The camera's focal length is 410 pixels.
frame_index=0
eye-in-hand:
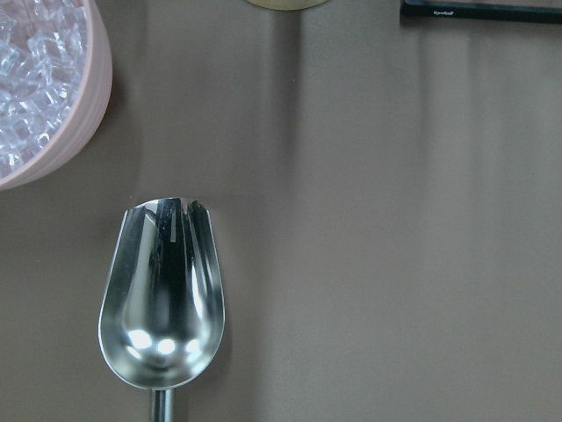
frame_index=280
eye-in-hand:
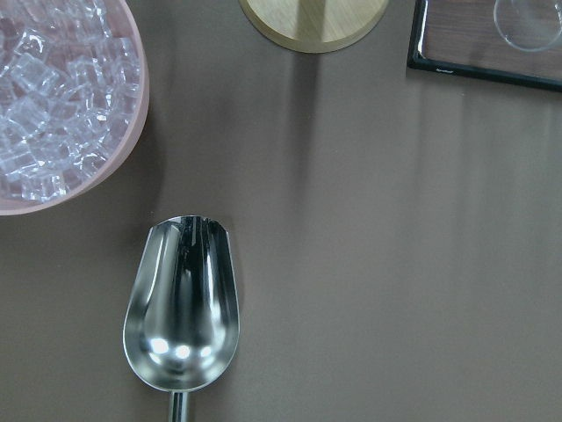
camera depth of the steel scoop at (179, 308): 35cm.
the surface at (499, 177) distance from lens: 39cm.
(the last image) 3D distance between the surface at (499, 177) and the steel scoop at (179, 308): 32cm.
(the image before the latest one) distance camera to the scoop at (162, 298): 32cm.
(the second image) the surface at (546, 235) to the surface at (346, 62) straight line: 26cm.
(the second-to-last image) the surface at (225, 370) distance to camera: 35cm.
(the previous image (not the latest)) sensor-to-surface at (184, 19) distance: 36cm.
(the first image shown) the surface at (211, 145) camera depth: 35cm.
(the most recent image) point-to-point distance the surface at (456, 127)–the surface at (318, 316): 23cm.
